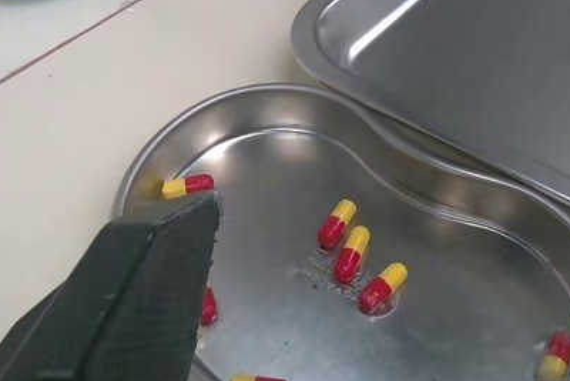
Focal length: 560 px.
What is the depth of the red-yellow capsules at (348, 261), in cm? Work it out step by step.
Physical size ~ 2.2 cm
Edges: (340, 283), (362, 227)
Size in the image = sqrt((362 - 340)**2 + (283 - 227)**2) = 60 px
Depth = focal length * physical size / size in the image = 560 * 2.2 / 60 = 20.5 cm
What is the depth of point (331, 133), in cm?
23.7
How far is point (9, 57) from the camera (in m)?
0.275
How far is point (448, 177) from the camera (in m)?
0.212
